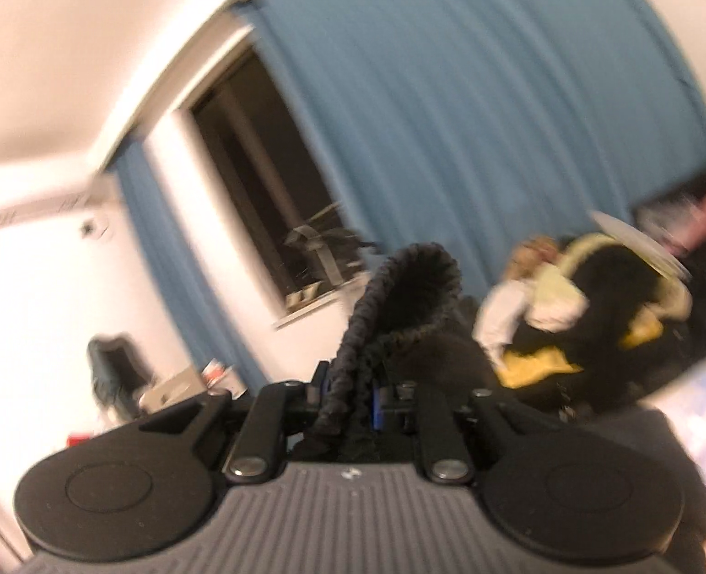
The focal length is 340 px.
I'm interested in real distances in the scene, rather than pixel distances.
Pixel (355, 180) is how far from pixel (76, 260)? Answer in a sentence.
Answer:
I get 1.66 metres.
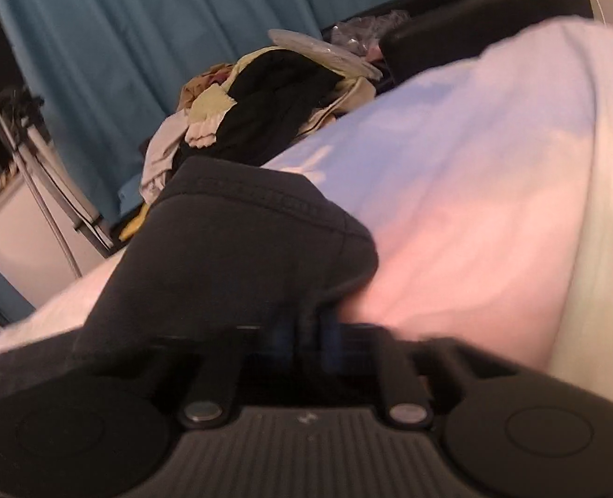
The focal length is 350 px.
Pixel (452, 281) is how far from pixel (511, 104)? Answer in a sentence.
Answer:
I get 0.15 metres.
